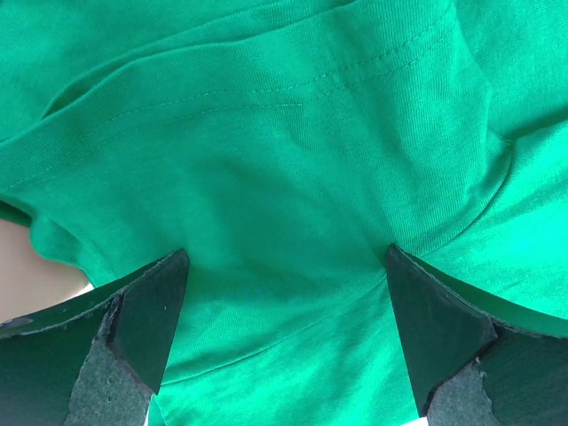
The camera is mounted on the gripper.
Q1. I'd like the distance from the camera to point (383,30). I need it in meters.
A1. 0.110

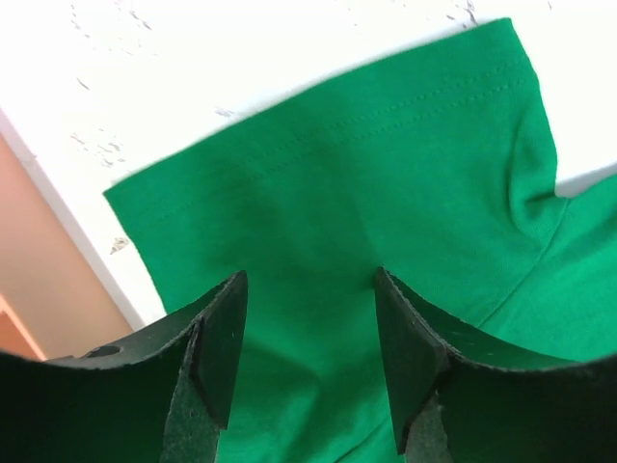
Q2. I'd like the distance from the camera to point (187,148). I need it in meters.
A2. 0.151

